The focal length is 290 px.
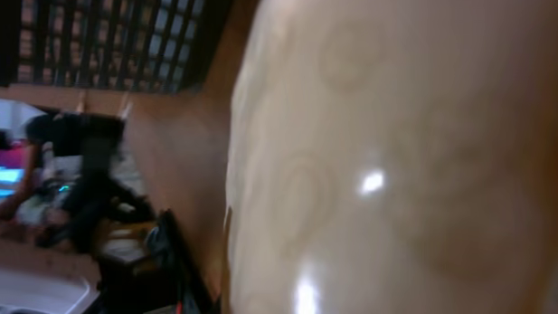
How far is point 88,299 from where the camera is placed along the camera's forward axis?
37.9 cm

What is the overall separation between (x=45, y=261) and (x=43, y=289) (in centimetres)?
3.4

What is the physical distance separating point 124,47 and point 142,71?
0.149ft

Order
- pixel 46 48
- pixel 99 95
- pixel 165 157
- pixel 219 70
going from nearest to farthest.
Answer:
pixel 46 48 → pixel 219 70 → pixel 165 157 → pixel 99 95

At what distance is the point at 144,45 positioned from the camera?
419mm

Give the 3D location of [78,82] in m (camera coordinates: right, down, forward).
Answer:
(-0.277, -0.102, 0.401)

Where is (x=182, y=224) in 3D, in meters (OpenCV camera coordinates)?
(-0.181, 0.127, 0.548)

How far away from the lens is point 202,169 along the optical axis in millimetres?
500

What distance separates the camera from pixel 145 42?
41.5 centimetres

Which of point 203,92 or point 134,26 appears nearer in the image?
point 134,26

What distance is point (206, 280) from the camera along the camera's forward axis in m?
0.470

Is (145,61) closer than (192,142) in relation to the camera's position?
Yes

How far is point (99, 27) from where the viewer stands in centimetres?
37.2

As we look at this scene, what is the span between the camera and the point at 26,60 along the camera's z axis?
34.9 cm

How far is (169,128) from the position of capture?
2.024 ft

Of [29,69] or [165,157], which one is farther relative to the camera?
[165,157]

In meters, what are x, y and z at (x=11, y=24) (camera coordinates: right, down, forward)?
(-0.295, -0.146, 0.321)

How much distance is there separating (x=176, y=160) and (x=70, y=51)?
0.262m

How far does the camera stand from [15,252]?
12.62 inches

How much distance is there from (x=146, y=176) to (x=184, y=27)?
15.82 inches

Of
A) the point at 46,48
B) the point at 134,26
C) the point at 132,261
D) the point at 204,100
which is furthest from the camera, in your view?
the point at 204,100

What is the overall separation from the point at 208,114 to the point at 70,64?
0.649 feet

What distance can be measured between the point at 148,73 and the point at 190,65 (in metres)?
0.067
